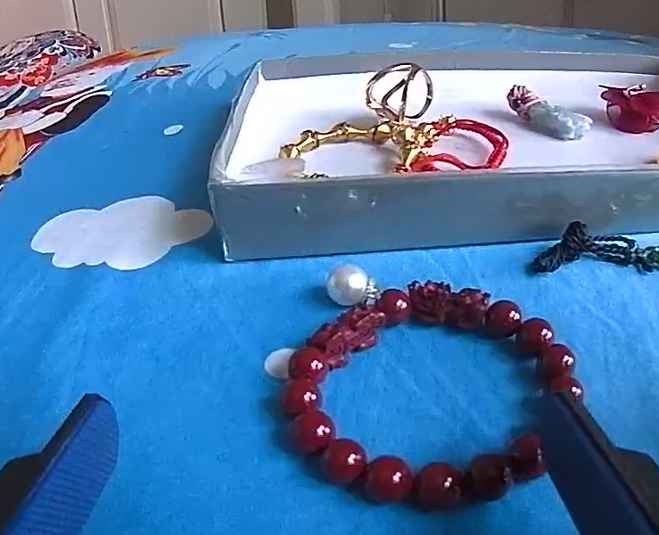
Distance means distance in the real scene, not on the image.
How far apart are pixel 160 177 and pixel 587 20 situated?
31.74 inches

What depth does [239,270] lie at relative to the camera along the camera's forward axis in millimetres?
202

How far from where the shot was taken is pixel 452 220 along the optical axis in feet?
0.641

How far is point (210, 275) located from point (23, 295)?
0.079 m

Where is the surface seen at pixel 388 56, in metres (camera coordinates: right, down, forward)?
(0.036, -0.130, 0.321)

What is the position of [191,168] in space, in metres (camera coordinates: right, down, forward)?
(-0.072, -0.051, 0.278)

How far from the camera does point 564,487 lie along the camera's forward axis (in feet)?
0.310

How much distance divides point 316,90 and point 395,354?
8.29 inches

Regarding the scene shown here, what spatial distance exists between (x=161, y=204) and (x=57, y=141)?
146mm

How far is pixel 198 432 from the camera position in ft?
0.469

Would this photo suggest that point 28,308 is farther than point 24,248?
No

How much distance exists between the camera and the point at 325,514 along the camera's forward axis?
121mm

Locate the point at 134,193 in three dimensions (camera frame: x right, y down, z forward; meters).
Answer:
(-0.097, -0.036, 0.259)

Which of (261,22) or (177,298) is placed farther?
(261,22)

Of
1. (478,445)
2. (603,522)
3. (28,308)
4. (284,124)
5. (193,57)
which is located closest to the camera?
(603,522)

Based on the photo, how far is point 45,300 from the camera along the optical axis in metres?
0.194

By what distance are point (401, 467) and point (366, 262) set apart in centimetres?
9.2

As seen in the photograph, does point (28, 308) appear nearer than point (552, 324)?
No

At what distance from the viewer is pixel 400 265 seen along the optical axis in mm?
197

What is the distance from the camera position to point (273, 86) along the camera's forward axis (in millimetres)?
323

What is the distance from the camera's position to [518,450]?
0.406 ft

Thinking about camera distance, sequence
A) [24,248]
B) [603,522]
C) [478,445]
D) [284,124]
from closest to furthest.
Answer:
[603,522]
[478,445]
[24,248]
[284,124]

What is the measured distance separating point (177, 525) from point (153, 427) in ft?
0.109
